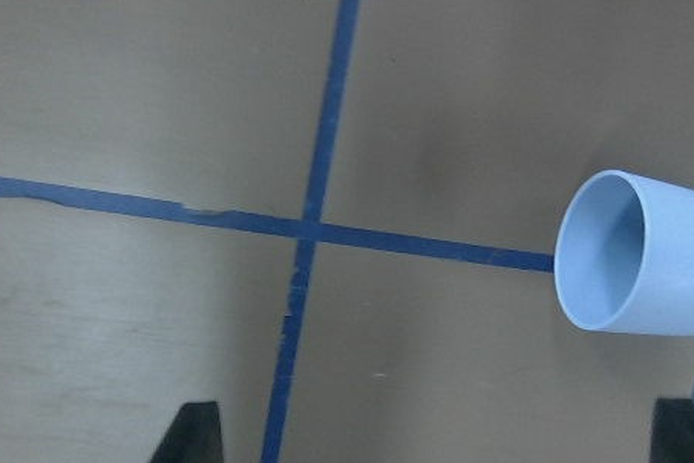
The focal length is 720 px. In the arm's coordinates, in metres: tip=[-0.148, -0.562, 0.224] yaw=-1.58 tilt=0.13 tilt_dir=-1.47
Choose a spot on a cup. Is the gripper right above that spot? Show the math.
Cup: pixel (654, 256)
Going straight down, the gripper lands at: (361, 243)
Error right in the picture ≈ 0.122 m
Error up in the picture ≈ 0.003 m
Picture right, in the arm's axes = (cos(yaw), sin(yaw)) = (cos(-1.58), sin(-1.58)) = (-0.009, -1.000)
Picture up, in the arm's axes = (-sin(yaw), cos(yaw)) = (1.000, -0.009)
Move = error right × picture right + error up × picture up = 0.122 × (-0.009, -1.000) + 0.003 × (1.000, -0.009) = (0.002, -0.122) m
Target = tip + move = (-0.148, -0.562) + (0.002, -0.122) = (-0.146, -0.684) m
Length of the move = √(0.002² + (-0.122)²) = 0.122 m
Lined up (within 0.02 m)? 0.122 ≥ 0.02, so no
